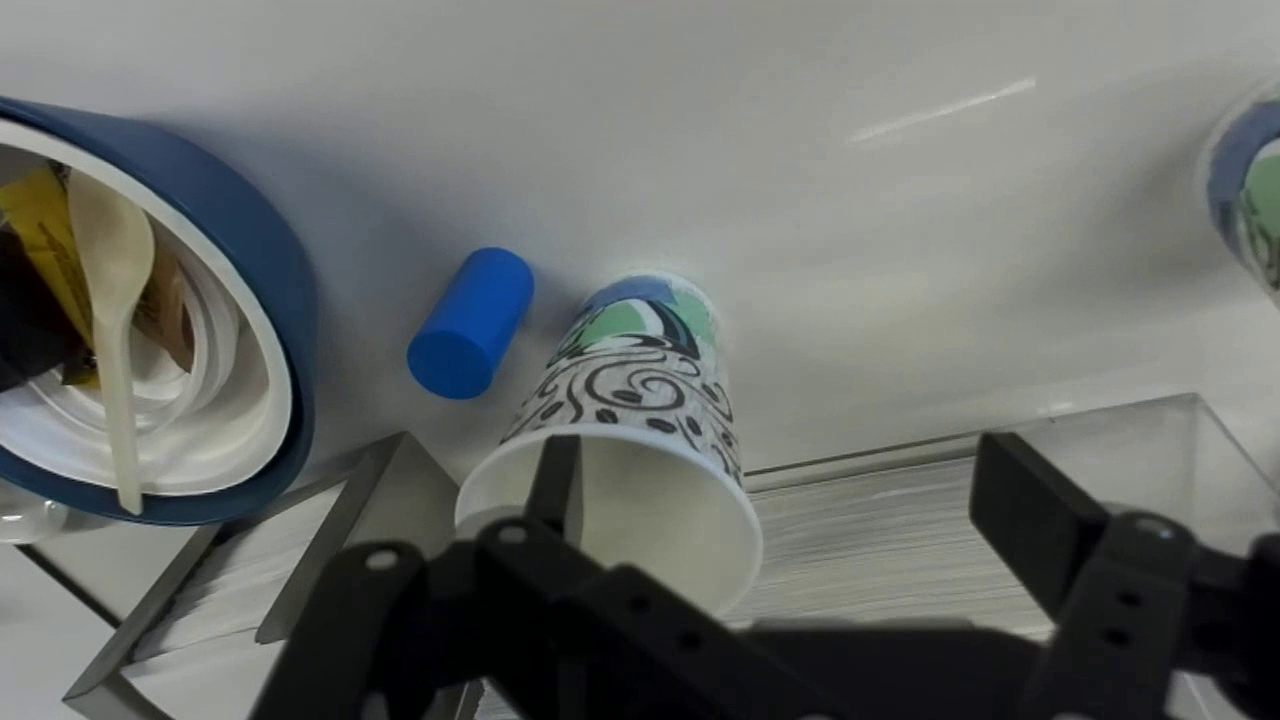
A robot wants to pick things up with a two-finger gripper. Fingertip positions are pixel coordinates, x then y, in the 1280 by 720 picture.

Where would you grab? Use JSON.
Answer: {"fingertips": [[466, 235], [496, 388]]}

